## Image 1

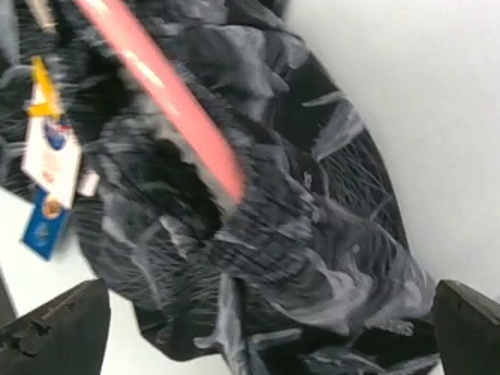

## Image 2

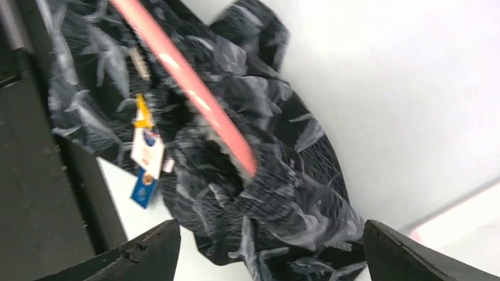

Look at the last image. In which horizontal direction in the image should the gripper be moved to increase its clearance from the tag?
Right

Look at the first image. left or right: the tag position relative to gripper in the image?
Left

